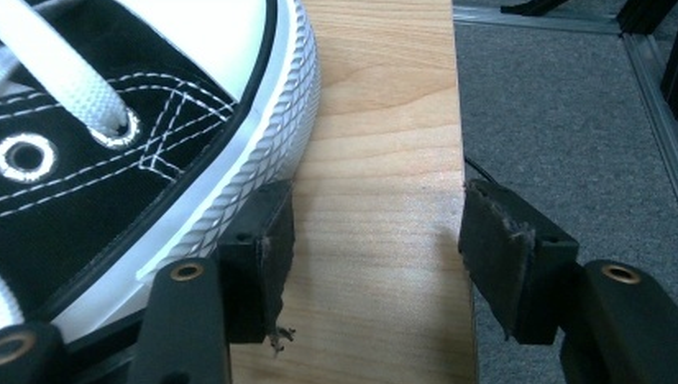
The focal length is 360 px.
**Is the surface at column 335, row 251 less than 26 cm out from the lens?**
Yep

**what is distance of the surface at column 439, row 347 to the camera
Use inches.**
Roughly 3.9 in from the viewpoint.

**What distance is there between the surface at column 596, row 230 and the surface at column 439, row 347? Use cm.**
They're about 75.1 cm apart.

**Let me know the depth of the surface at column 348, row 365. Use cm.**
Its depth is about 9.7 cm.

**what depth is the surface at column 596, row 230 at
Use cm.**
Its depth is about 68.1 cm.

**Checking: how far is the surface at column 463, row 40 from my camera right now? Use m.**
Looks like 0.962 m.

